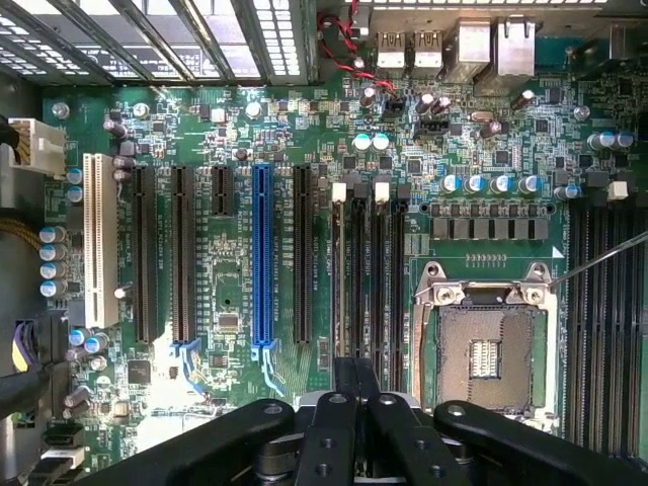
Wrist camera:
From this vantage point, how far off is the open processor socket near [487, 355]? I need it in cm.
Roughly 21 centimeters

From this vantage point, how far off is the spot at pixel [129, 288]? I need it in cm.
Roughly 20 centimeters

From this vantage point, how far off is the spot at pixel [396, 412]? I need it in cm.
Roughly 10 centimeters

